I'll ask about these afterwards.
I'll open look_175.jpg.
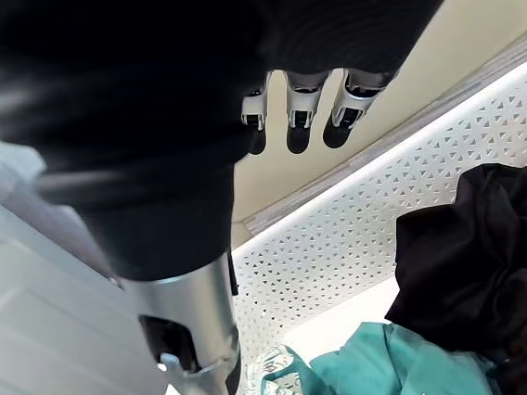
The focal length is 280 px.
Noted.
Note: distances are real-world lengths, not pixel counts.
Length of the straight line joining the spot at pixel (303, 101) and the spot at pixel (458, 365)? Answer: About 20.7 cm.
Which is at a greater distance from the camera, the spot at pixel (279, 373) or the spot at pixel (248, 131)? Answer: The spot at pixel (279, 373).
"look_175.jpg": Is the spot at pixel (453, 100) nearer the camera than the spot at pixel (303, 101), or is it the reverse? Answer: The spot at pixel (303, 101).
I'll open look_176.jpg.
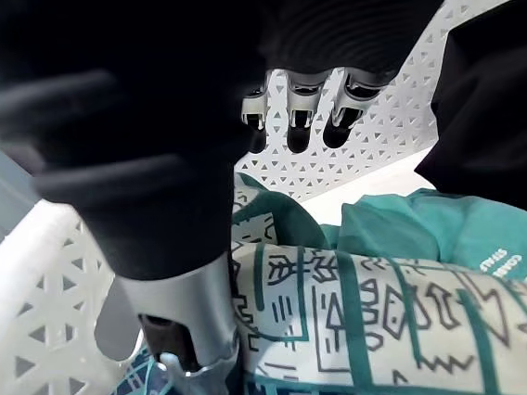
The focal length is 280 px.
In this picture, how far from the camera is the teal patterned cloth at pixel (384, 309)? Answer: About 8.1 cm.
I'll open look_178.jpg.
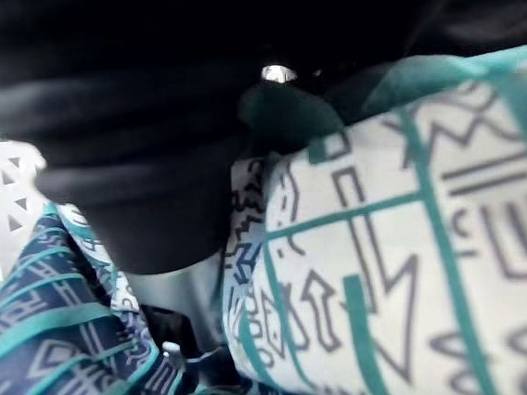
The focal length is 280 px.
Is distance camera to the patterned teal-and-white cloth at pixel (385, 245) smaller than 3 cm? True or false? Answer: False.
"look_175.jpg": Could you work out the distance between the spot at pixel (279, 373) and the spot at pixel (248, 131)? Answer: About 25.9 cm.
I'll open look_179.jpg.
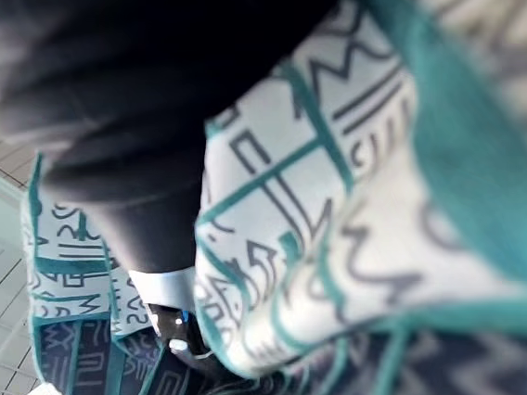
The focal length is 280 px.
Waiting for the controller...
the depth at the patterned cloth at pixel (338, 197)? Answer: About 6.3 cm.
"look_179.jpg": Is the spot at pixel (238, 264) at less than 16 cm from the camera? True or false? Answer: True.
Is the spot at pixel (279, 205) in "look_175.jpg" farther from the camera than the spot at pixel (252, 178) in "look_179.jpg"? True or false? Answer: True.
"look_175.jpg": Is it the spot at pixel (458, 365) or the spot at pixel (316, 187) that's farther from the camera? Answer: The spot at pixel (316, 187).
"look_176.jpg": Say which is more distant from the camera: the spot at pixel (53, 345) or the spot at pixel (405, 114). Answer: The spot at pixel (405, 114).
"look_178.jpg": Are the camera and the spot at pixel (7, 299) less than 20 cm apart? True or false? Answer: True.
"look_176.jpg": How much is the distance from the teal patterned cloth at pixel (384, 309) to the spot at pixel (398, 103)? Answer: About 27.0 cm.
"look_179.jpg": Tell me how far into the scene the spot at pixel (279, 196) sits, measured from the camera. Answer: About 6.8 cm.
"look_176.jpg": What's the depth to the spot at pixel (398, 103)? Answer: About 29.5 cm.
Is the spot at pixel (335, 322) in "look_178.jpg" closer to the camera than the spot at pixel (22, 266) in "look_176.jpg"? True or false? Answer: True.
